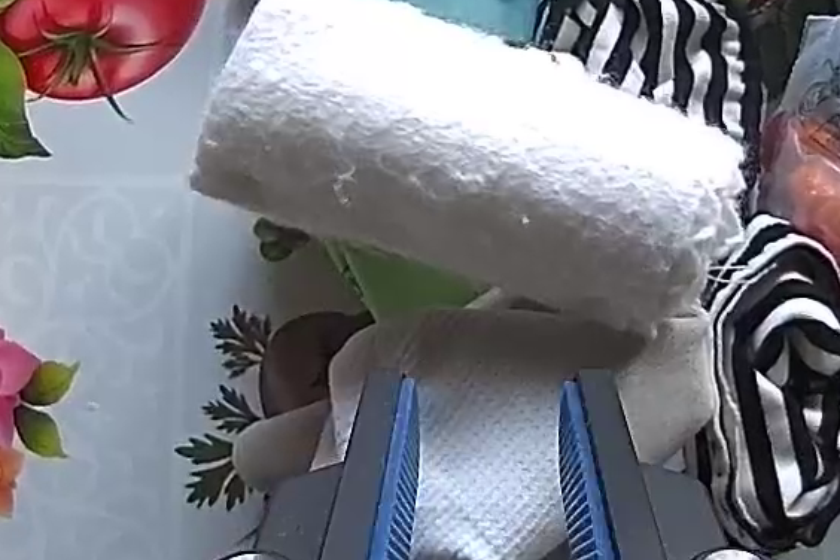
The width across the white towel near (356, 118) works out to 0.044 metres.
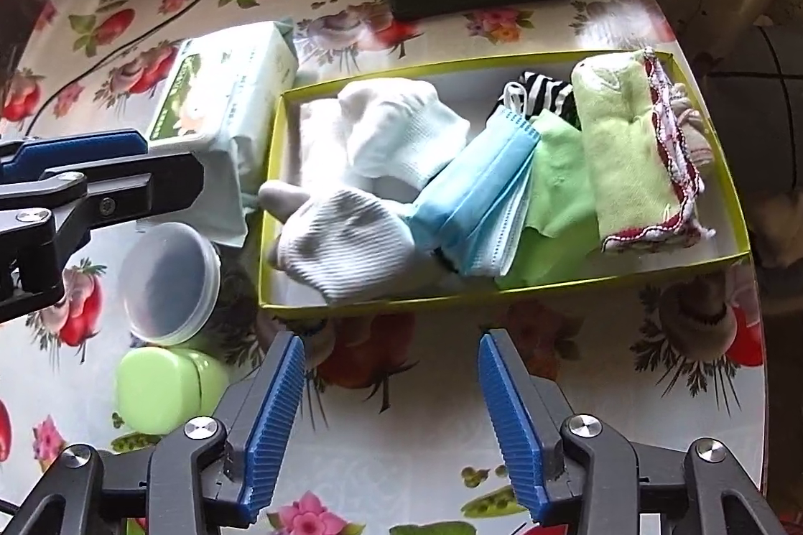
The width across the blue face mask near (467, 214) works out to 0.044 metres.
